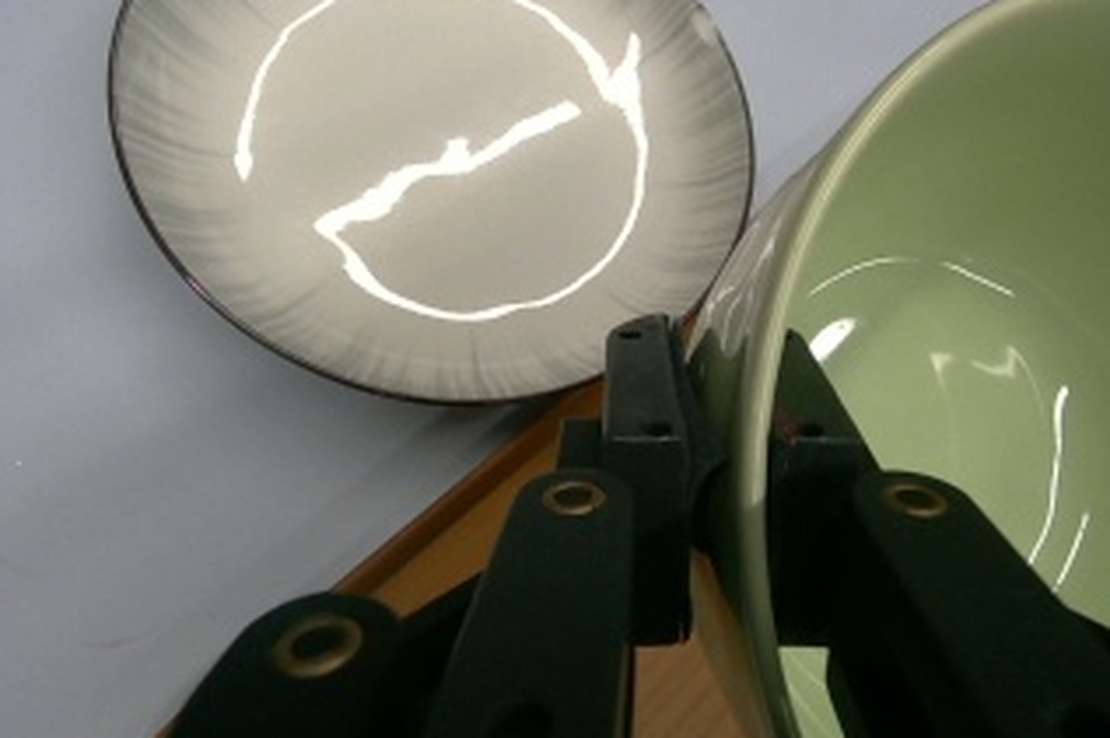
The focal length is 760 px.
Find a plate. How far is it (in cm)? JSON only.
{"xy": [428, 106], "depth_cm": 24.5}
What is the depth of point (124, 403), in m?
0.200
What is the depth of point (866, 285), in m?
0.134
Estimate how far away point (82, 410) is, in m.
0.197
